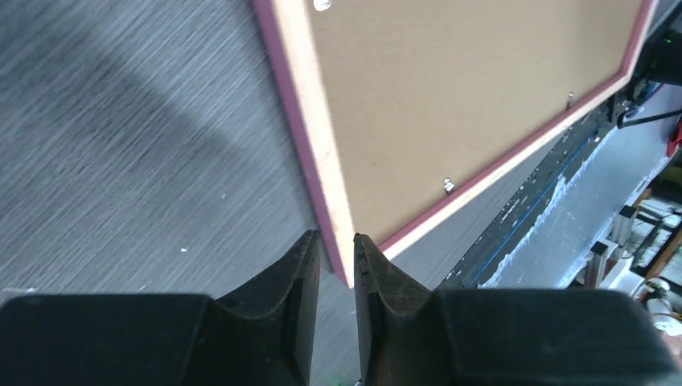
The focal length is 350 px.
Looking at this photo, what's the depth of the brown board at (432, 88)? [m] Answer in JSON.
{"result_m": 0.240}
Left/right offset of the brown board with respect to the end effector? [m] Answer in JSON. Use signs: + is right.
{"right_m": 0.066}
